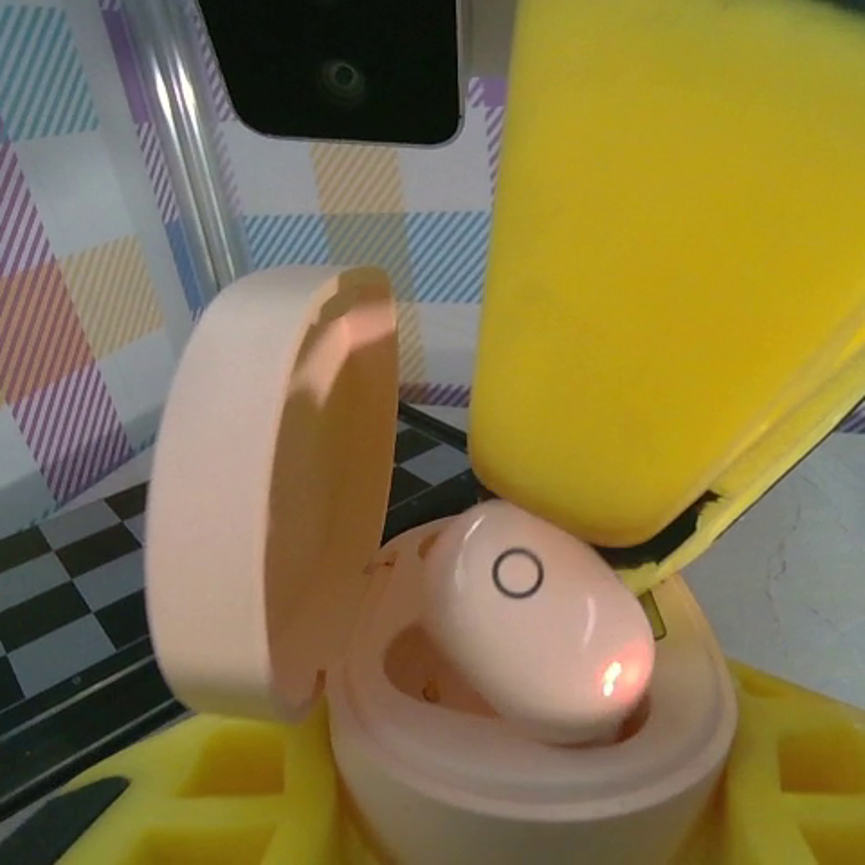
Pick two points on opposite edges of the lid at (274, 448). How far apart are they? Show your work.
Real span ≈ 3.6 cm
Edges: (239, 714), (299, 267)
Span in the image = √((299 − 239)² + (714 − 267)²) = 451 px
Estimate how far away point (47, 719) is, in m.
0.317
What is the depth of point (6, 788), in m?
0.313
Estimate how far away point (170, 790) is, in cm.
5.7
